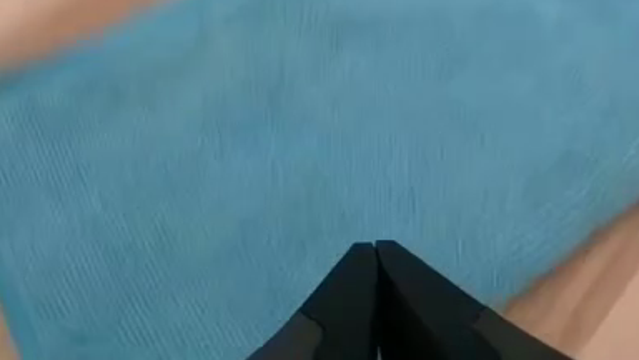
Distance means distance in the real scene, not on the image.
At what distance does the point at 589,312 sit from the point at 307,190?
73 millimetres

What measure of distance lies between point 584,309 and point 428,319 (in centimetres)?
7.6

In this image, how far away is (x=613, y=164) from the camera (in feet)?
0.439

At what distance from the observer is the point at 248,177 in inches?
5.21

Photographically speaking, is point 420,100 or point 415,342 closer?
point 415,342

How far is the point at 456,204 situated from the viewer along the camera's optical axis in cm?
12.7

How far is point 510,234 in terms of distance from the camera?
0.126 meters

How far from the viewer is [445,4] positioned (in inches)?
6.10

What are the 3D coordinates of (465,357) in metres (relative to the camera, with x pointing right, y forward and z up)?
(0.017, 0.061, -0.020)

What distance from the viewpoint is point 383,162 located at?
5.19 inches

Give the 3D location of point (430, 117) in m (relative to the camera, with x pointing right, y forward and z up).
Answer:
(0.028, 0.137, 0.016)

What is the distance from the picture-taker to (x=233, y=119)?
140 mm

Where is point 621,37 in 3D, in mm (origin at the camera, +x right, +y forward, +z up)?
(84, 148, 40)

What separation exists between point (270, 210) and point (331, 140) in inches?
0.93

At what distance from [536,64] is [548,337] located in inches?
2.77

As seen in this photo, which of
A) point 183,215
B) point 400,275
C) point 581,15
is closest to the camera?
point 400,275

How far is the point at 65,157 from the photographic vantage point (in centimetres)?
13.9

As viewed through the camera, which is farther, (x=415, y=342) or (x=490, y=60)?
(x=490, y=60)

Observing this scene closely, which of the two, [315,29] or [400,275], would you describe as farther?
[315,29]

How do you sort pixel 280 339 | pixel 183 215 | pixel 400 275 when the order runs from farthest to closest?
pixel 183 215
pixel 400 275
pixel 280 339

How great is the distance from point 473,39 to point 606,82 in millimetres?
36

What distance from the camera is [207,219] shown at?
0.421 ft

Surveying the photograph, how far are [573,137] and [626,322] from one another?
4.6 centimetres
